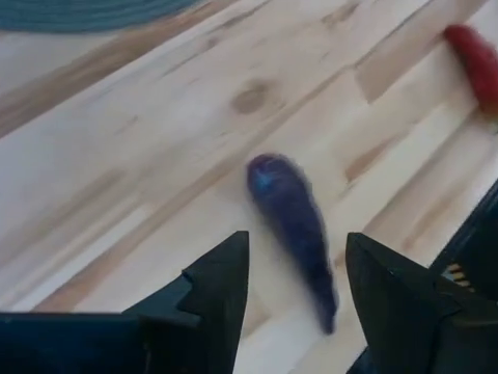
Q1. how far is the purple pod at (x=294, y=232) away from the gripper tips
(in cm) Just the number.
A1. 13.1

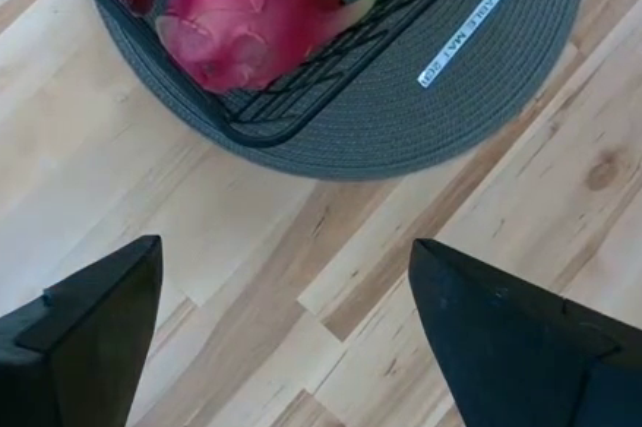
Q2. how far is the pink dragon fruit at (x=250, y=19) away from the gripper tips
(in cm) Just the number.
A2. 16.7

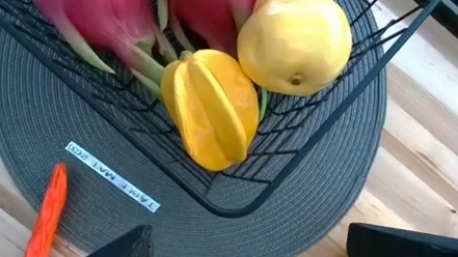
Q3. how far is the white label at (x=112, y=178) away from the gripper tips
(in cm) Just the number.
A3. 22.6

